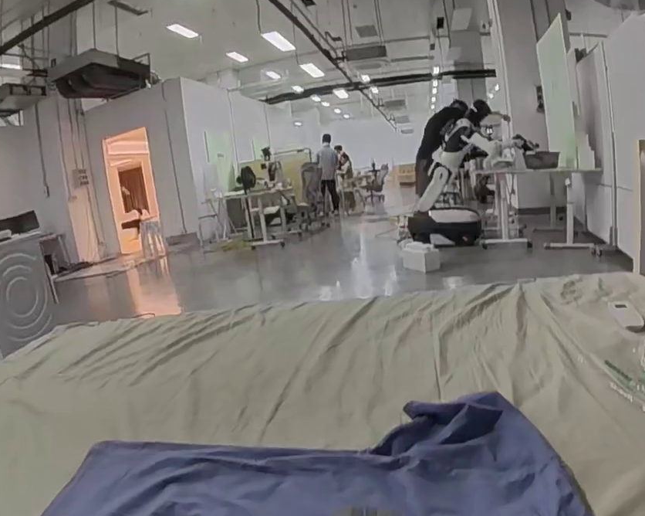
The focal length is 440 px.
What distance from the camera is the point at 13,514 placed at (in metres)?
0.43

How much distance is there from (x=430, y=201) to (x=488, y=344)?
3540mm

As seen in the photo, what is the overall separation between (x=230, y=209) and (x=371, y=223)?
234.6 cm

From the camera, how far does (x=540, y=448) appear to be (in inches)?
16.85

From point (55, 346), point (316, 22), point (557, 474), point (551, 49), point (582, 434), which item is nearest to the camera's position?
point (557, 474)

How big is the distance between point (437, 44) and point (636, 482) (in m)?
7.91

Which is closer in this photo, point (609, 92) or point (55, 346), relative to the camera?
point (55, 346)

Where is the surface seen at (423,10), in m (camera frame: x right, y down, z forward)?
(1.697, -4.565, 7.120)

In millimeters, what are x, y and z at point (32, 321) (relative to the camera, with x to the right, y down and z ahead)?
(-1967, 354, 2546)

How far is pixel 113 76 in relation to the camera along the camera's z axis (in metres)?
6.51

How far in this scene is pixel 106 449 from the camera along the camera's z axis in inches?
22.77

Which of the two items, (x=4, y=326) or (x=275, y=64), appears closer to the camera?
(x=4, y=326)

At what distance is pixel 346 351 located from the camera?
32.67 inches

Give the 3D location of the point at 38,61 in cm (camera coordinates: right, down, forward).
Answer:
(-505.4, -363.7, 636.4)

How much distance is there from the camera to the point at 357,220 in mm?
6762

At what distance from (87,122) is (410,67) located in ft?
19.42

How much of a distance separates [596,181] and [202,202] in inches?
234.09

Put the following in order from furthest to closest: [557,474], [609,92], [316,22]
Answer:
[316,22] > [609,92] > [557,474]

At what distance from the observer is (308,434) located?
0.56m

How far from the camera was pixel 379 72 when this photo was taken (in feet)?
24.40

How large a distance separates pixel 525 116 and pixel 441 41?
2.63 meters

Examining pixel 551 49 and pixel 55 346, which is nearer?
pixel 55 346

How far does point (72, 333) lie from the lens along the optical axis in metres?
1.31
